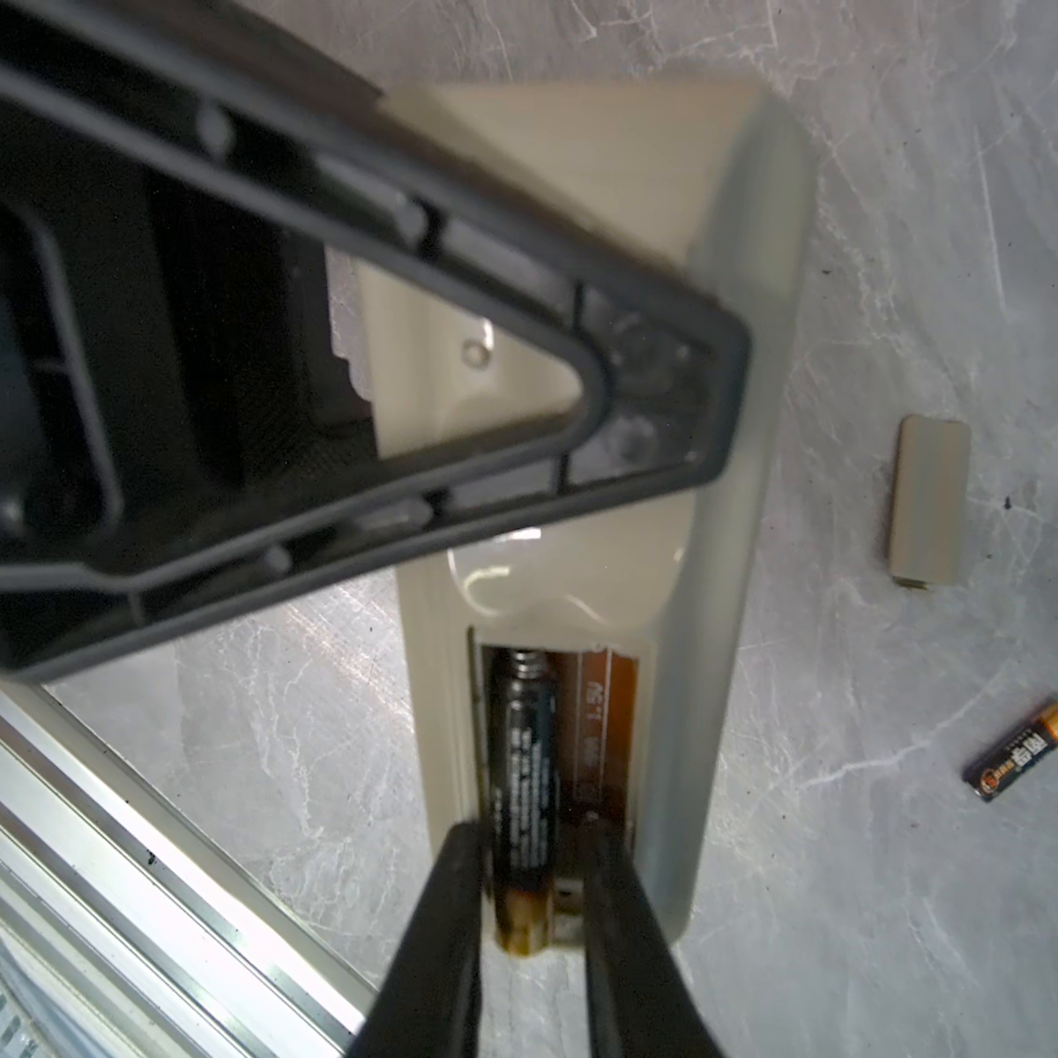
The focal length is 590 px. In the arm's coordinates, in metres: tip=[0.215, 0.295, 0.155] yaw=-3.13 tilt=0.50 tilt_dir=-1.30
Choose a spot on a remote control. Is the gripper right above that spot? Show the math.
Remote control: pixel (631, 567)
Where the gripper would land: (535, 851)
Error right in the picture ≈ 0.015 m
Error up in the picture ≈ 0.044 m
Picture right, in the arm's axes = (cos(yaw), sin(yaw)) = (cos(-3.13), sin(-3.13)) = (-1.000, -0.012)
Picture up, in the arm's axes = (-sin(yaw), cos(yaw)) = (0.012, -1.000)
Move = error right × picture right + error up × picture up = 0.015 × (-1.000, -0.012) + 0.044 × (0.012, -1.000) = (-0.014, -0.044) m
Target = tip + move = (0.215, 0.295) + (-0.014, -0.044) = (0.201, 0.251) m
Distance to move = √((-0.014)² + (-0.044)²) = 0.046 m
Lined up (within 0.02 m)? 0.046 ≥ 0.02, so no
